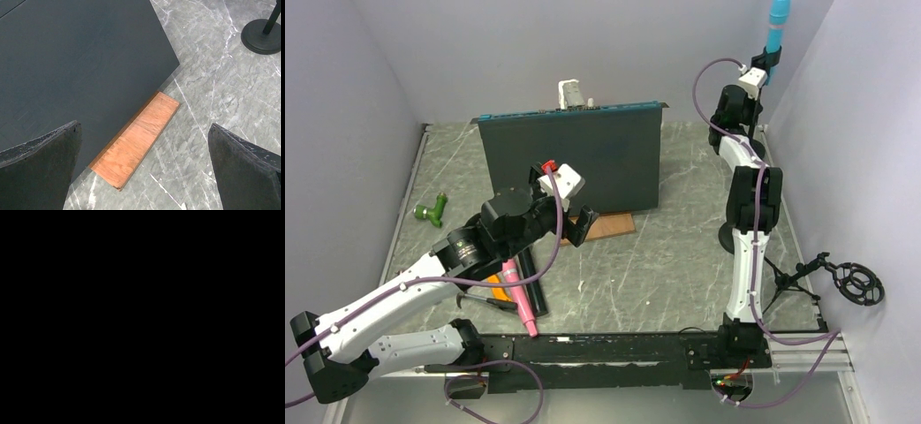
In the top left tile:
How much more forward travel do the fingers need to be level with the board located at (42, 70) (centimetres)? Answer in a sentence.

Along the tool axis, the board located at (42, 70) sits beyond the tool tip by 15 cm.

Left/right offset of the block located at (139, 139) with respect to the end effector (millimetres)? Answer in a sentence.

Laterally, the block located at (139, 139) lies away from the gripper tips by 24 mm left.

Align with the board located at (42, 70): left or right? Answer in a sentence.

To reach the board located at (42, 70), the hand has to go left.

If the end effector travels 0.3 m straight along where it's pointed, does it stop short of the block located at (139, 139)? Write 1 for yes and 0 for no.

0

